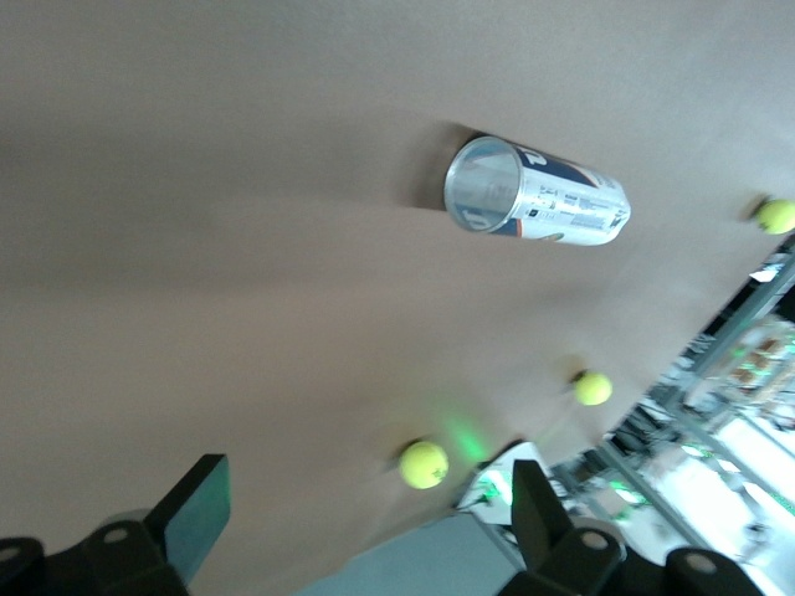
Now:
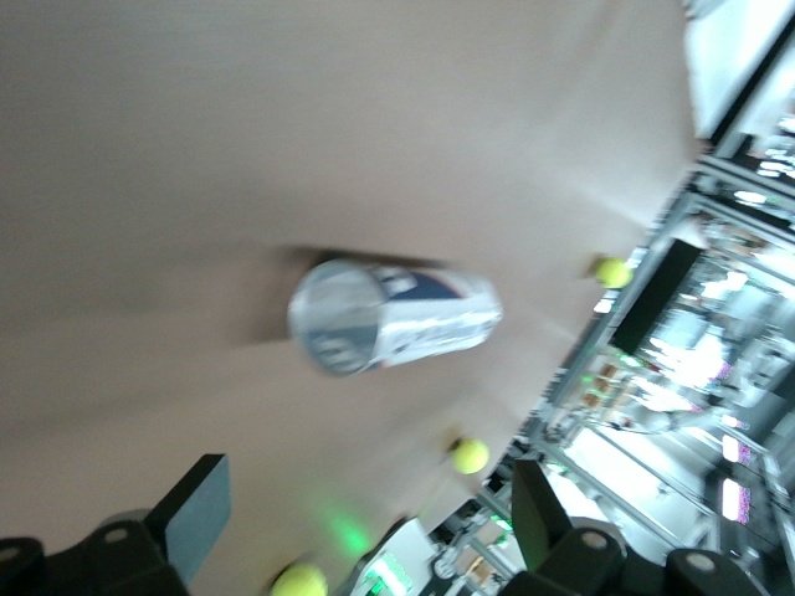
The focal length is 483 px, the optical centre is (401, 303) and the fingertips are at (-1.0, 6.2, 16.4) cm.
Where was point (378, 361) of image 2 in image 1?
[512, 219]
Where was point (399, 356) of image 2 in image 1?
[532, 222]
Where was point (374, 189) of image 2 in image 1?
[522, 81]
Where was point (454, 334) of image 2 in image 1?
[583, 218]
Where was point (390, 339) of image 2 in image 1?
[525, 201]
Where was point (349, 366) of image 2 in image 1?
[488, 225]
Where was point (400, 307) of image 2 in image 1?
[536, 174]
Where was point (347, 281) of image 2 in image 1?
[494, 159]
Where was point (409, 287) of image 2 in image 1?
[546, 162]
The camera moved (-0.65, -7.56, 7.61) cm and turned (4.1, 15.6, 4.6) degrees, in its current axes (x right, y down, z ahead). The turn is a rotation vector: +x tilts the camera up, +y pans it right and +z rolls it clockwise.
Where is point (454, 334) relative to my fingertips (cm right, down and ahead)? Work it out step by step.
Match in image 1: (583, 218)
Lens distortion: small
Without the rotation = (583, 218) rotated by (-4.1, -15.6, -4.6) degrees = (437, 249)
Parallax in y = 249 - 334 = -85 px
Pixels from centre = 249 - 303 = -54 px
Depth = (focal length · move down - pixels from centre · move ahead) / parallax = (483 · (-7.56) - (-54) · 7.61) / (-85) = (-3651.48 - (-410.94)) / (-85) = -3240.54 / (-85) = 38.1 cm
Right of the camera = (x - centre x) · depth / focal length = (454 - 401) · 38.1 / 483 = 4.2 cm
Down from the camera = (y - centre y) · depth / focal length = (334 - 303) · 38.1 / 483 = 2.4 cm
From the fingertips = (right, down, depth) - fingertips = (4.2, 2.4, 38.1) - (-1.0, 6.2, 16.4) = (5.2, -3.8, 21.7) cm
Would the fingertips close on that exact spot? no
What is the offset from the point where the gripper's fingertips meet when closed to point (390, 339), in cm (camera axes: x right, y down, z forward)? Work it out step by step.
Match in image 1: (525, 201)
Lens distortion: small
Without the rotation = (525, 201) rotated by (-4.1, -15.6, -4.6) degrees = (383, 235)
Parallax in y = 235 - 339 = -104 px
Pixels from centre = 235 - 303 = -68 px
Depth = (focal length · move down - pixels from centre · move ahead) / parallax = (483 · (-7.56) - (-68) · 7.61) / (-104) = (-3651.48 - (-517.48)) / (-104) = -3134 / (-104) = 30.1 cm
Right of the camera = (x - centre x) · depth / focal length = (390 - 401) · 30.1 / 483 = -0.7 cm
Down from the camera = (y - centre y) · depth / focal length = (339 - 303) · 30.1 / 483 = 2.2 cm
From the fingertips = (right, down, depth) - fingertips = (-0.7, 2.2, 30.1) - (-1.0, 6.2, 16.4) = (0.3, -4.0, 13.7) cm
Would the fingertips close on that exact spot? no
